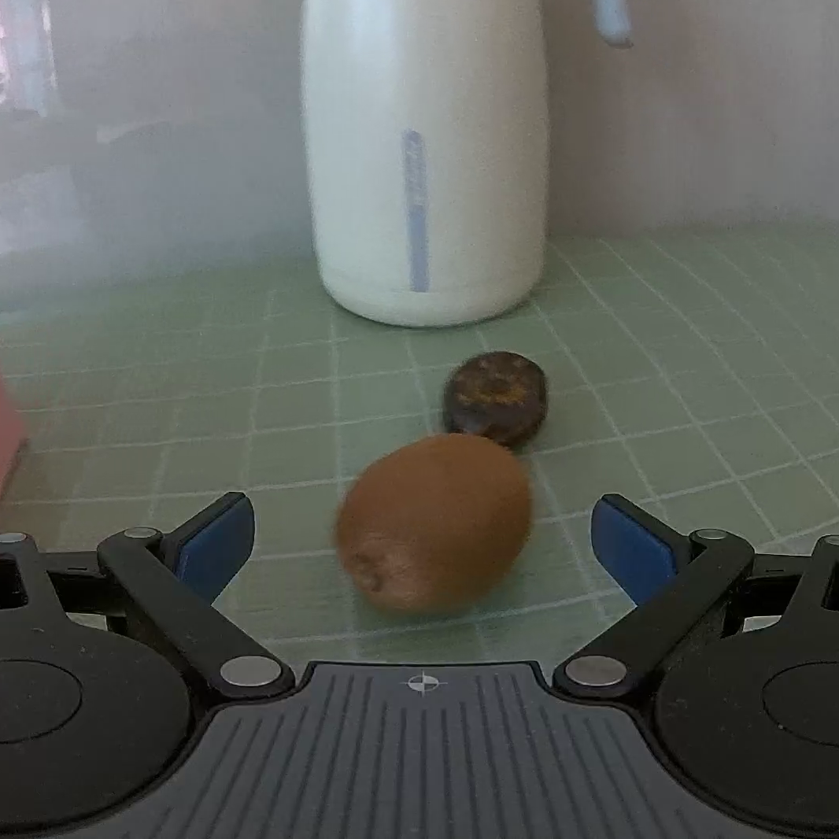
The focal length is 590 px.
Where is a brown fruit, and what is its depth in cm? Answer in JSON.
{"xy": [434, 521], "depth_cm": 15.0}
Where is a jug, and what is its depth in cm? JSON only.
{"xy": [422, 20], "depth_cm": 22.4}
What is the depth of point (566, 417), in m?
0.237
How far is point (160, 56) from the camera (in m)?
0.315
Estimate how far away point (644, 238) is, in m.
0.391
